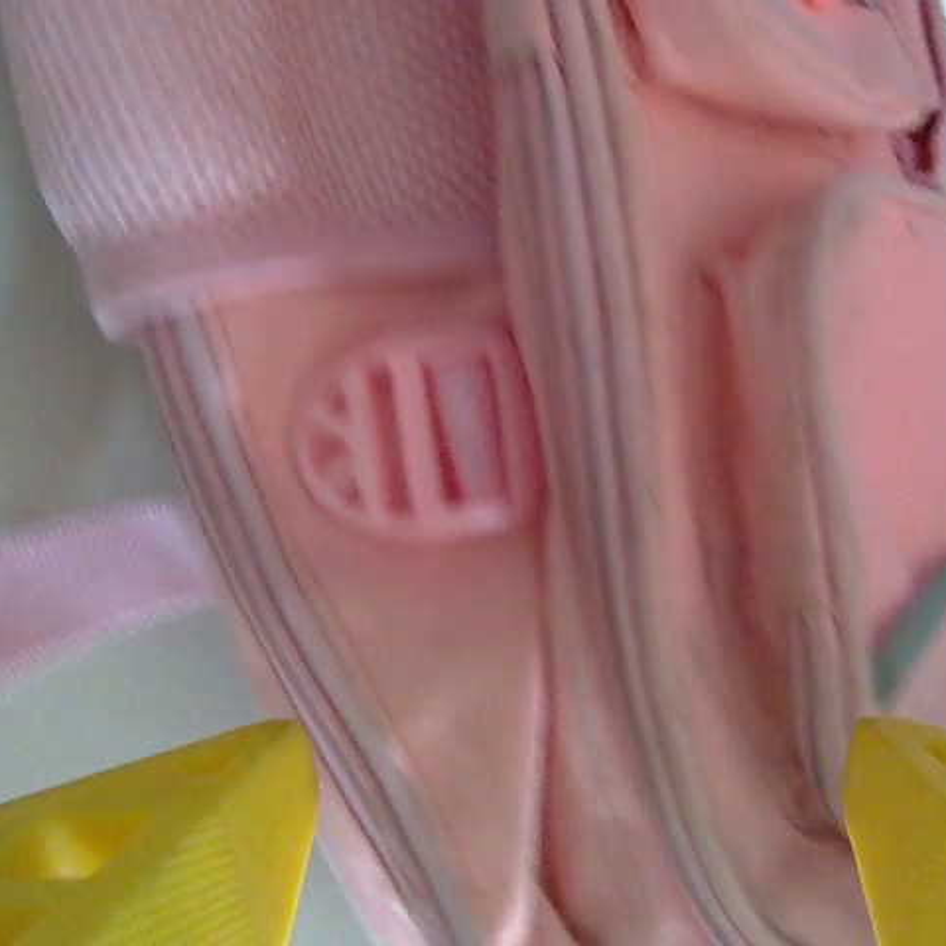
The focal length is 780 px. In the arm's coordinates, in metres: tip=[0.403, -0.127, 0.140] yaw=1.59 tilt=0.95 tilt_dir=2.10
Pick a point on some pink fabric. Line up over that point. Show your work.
Pink fabric: at (28, 600)
Going straight down, the gripper lands at: (316, 673)
Gap right in the image ≈ -0.027 m
Gap up in the image ≈ 0.010 m
Image right, in the arm's axes = (cos(yaw), sin(yaw)) = (cos(1.59), sin(1.59)) = (-0.019, 1.000)
Image up, in the arm's axes = (-sin(yaw), cos(yaw)) = (-1.000, -0.019)
Move = gap right · image right + gap up · image up = -0.027 · (-0.019, 1.000) + 0.010 · (-1.000, -0.019) = (-0.009, -0.027) m
New position = tip + move = (0.403, -0.127) + (-0.009, -0.027) = (0.394, -0.154) m
Distance to move = √((-0.009)² + (-0.027)²) = 0.028 m
Already lined up (within 0.02 m)? 0.028 ≥ 0.02, so no
